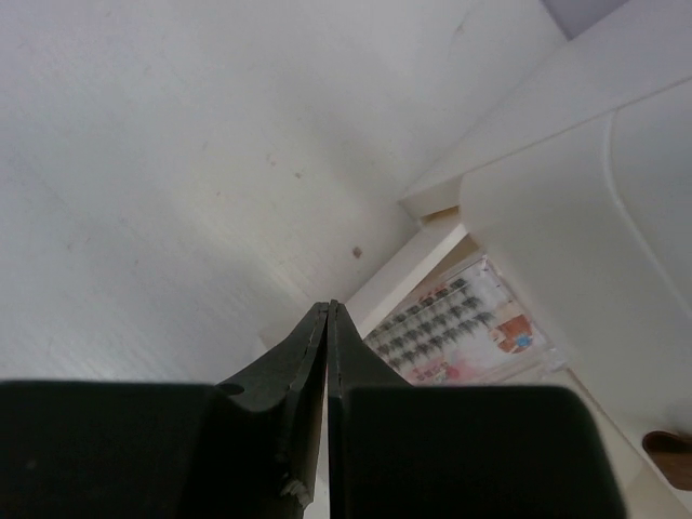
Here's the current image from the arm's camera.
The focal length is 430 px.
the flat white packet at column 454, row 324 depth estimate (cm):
20
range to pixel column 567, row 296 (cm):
15
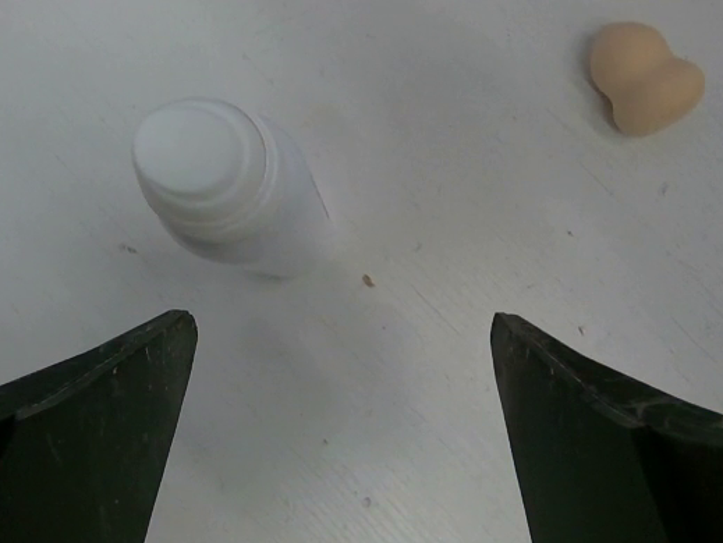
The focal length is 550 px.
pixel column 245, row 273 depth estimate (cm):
27
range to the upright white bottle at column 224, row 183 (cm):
12
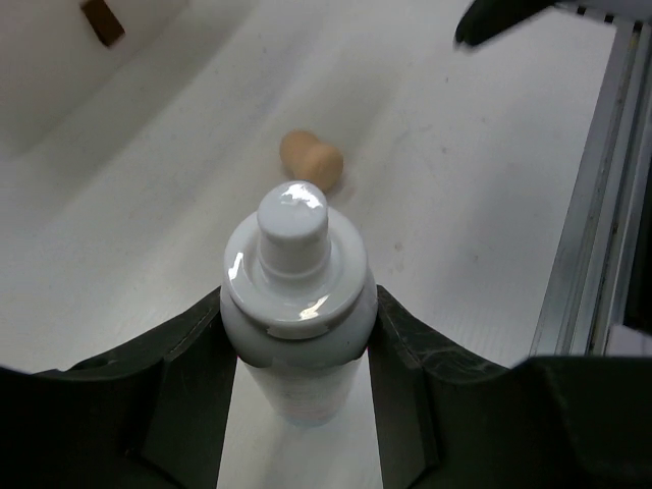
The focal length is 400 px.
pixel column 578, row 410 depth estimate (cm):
4
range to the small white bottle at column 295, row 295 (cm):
10
